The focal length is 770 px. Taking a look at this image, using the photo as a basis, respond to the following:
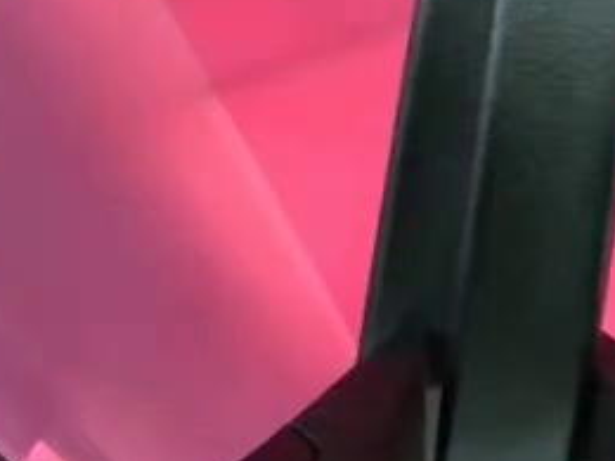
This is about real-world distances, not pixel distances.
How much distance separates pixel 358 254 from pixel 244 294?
0.030m

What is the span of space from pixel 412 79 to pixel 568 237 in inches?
1.05

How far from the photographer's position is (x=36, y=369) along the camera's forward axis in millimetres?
148

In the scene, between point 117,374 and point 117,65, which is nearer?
point 117,65

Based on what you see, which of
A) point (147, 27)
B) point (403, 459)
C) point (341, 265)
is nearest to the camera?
point (403, 459)

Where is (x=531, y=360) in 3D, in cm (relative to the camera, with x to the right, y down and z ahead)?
(2.6, 1.5, 8.7)

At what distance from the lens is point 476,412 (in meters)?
0.090

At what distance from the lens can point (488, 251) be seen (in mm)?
87

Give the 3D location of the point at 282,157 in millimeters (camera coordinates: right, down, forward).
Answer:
(-4, -14, 152)

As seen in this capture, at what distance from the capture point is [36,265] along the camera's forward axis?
0.160 m

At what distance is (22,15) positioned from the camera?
145 mm

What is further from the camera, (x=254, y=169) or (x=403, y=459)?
(x=254, y=169)

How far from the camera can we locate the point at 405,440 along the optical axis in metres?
0.080

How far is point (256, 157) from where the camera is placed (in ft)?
0.507

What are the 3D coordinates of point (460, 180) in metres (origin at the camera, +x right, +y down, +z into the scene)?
(0.018, -0.006, 0.089)

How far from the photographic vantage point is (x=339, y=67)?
133 millimetres

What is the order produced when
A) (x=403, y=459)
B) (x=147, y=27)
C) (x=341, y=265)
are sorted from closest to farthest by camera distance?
1. (x=403, y=459)
2. (x=147, y=27)
3. (x=341, y=265)

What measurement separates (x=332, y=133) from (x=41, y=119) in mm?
56

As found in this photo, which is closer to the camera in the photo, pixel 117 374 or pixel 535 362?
pixel 535 362

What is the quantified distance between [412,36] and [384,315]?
1.37 inches

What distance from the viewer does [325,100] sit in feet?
0.457
